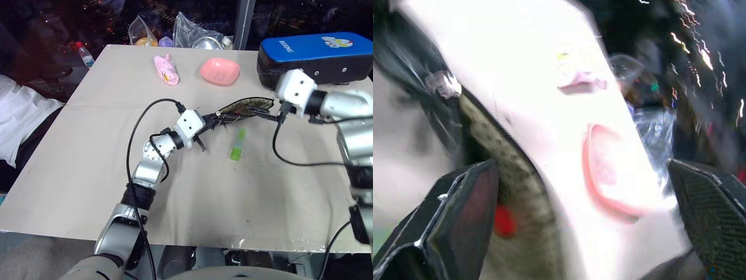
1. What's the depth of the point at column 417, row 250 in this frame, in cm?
approximately 5 centimeters
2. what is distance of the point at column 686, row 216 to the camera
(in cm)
approximately 9 centimeters
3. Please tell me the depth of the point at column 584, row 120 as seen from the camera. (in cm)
approximately 47 centimeters
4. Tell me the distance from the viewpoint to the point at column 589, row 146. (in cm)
approximately 40 centimeters
